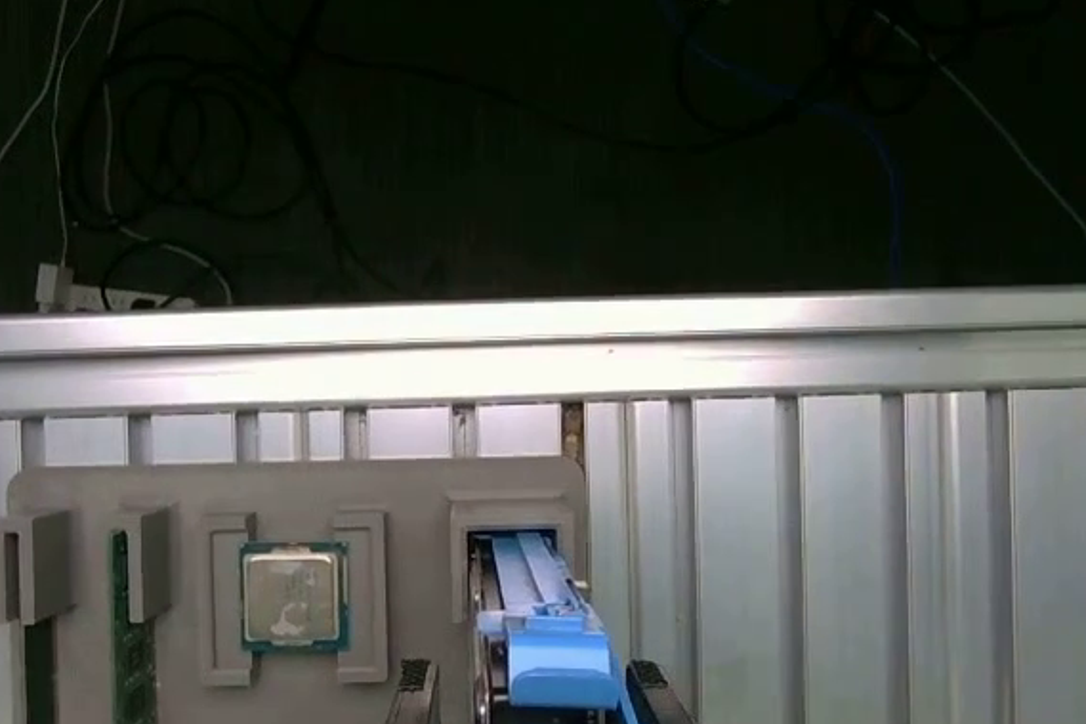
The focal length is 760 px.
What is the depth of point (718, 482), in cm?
28.0
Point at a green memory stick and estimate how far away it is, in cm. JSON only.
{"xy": [126, 679], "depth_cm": 24.8}
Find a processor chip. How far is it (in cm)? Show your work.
Pixel: (292, 595)
Endpoints: (241, 596), (346, 596)
Apparent size = 346 − 241 = 105 px
True size ≈ 3.6 cm
Distance from the camera = focal length × true size / apparent size = 760 × 3.6 / 105 = 26.1 cm
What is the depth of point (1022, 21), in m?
1.124
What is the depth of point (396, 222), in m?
1.111
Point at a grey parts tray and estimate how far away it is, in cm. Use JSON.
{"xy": [417, 488], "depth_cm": 27.1}
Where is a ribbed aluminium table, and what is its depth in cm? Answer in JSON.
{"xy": [838, 503], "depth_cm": 28.1}
